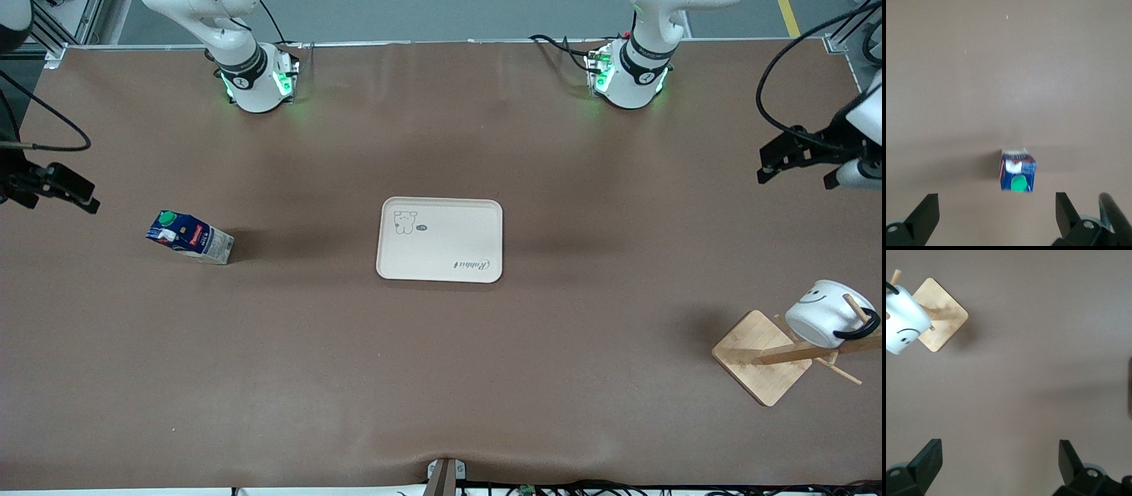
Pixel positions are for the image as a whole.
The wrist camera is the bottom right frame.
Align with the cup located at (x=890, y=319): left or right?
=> left
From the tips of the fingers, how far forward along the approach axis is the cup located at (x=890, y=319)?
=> about 15.4cm
